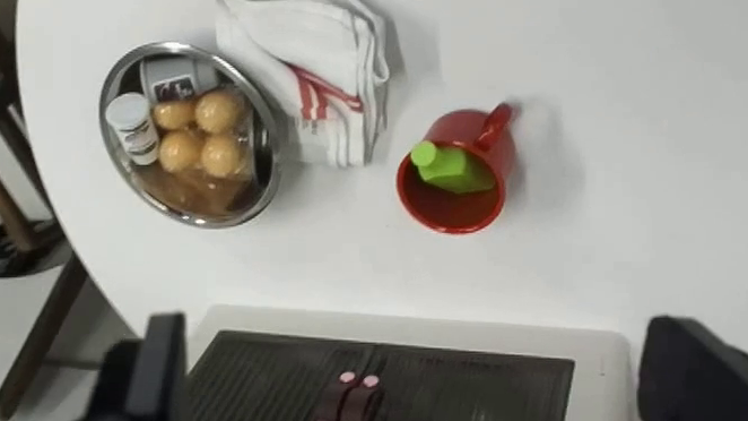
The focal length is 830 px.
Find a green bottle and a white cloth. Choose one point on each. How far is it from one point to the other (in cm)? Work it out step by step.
Green bottle: pixel (457, 168), depth ≈ 71.1 cm
White cloth: pixel (321, 36), depth ≈ 71.5 cm
Gap across the image ≈ 16.2 cm
Depth gap = 71.5 - 71.1 = 0.4 cm
Straight-line distance = sqrt(gap across the image^2 + depth gap^2) = sqrt(16.2^2 + 0.4^2) = 16.2 cm
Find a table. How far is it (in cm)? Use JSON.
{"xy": [660, 72], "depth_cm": 67.9}
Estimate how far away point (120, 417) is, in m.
0.12
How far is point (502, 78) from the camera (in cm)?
73.4
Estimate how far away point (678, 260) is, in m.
0.76
